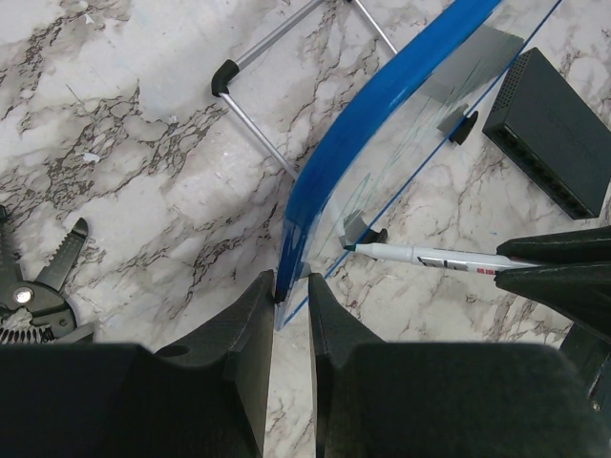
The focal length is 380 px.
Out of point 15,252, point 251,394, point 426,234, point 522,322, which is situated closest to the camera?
point 251,394

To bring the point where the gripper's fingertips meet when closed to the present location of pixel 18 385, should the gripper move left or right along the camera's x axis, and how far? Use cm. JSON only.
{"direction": "left", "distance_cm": 1.8}

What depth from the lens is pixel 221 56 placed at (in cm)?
25.6

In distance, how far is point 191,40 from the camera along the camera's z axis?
24.9cm

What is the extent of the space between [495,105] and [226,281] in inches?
12.01

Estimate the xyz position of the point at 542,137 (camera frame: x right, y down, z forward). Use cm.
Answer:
(22.3, -9.1, 35.2)

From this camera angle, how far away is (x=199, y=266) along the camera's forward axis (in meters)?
0.241

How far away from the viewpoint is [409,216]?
31.4cm

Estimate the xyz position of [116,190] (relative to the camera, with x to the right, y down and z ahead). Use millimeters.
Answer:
(-116, -26, 224)

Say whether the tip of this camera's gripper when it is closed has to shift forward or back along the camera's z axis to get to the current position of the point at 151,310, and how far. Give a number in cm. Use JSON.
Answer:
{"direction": "forward", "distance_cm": 7.8}

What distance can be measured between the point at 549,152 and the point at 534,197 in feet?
0.161

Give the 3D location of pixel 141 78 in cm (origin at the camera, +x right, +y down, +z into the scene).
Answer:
(-10.5, -9.8, 23.4)

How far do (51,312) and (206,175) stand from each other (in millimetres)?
118

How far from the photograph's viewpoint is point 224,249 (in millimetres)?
248

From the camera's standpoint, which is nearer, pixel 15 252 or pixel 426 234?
pixel 15 252

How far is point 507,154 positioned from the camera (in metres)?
0.368

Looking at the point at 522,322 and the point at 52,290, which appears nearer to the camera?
the point at 52,290

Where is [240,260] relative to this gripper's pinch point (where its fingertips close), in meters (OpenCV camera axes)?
(-0.039, 0.000, 0.103)

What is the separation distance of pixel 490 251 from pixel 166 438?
0.355 m

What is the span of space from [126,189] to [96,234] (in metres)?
0.032

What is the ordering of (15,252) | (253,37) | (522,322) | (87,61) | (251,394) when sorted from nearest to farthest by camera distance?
(251,394)
(15,252)
(87,61)
(253,37)
(522,322)

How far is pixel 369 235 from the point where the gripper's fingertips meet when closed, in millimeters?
137

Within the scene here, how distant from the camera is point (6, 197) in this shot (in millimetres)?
202

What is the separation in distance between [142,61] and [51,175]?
0.090m

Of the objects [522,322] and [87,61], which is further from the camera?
[522,322]

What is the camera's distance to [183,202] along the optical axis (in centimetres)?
23.9

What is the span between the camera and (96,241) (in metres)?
0.218
